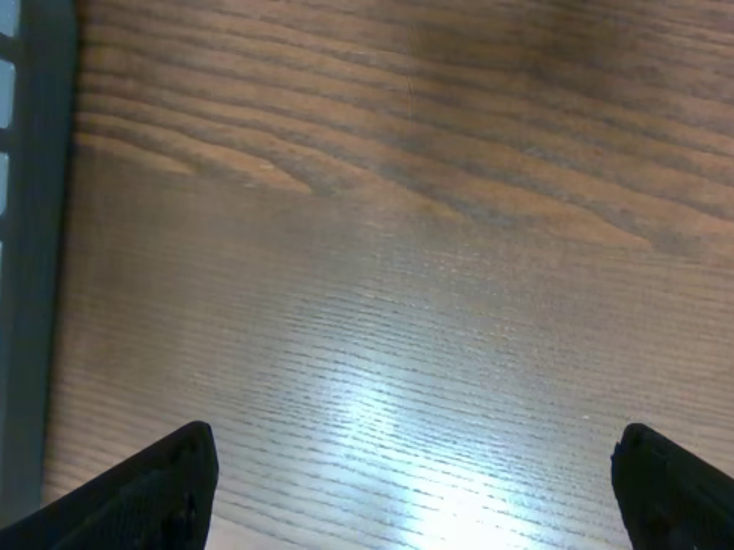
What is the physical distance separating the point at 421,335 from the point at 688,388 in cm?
12.7

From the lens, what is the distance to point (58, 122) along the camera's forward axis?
25.1 cm

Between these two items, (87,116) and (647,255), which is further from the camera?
(87,116)

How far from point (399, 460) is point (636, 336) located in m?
0.129

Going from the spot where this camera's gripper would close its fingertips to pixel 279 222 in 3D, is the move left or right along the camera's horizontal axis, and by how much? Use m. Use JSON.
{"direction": "left", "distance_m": 0.050}

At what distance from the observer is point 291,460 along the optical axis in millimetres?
256

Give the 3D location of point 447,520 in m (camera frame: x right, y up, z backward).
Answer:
(0.040, -0.122, -0.244)

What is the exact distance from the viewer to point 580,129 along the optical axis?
218 millimetres

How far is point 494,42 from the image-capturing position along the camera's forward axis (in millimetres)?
222

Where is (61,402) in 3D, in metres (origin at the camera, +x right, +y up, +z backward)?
(-0.162, -0.068, -0.277)

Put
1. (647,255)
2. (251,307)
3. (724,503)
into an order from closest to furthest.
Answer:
(724,503), (647,255), (251,307)

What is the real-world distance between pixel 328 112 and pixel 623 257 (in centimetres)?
15.4

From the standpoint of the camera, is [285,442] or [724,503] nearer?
[724,503]

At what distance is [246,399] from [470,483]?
4.70 inches

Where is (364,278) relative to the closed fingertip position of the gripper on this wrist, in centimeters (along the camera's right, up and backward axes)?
(-0.8, 3.2, -14.7)

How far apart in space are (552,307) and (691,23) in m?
0.140

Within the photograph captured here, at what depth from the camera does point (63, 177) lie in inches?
10.25

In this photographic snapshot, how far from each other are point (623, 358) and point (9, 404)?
288 millimetres

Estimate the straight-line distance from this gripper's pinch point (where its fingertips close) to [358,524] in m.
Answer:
0.184

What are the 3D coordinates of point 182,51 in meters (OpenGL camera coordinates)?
(-0.089, 0.109, -0.249)

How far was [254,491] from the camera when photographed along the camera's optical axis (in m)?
0.262

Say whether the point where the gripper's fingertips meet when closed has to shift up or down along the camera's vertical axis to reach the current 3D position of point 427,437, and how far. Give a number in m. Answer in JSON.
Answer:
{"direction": "down", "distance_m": 0.046}

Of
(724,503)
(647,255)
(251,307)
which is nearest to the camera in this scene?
(724,503)

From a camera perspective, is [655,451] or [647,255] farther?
[647,255]

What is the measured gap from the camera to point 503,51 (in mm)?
221

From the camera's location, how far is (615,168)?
0.709ft

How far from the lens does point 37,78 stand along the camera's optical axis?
0.229m
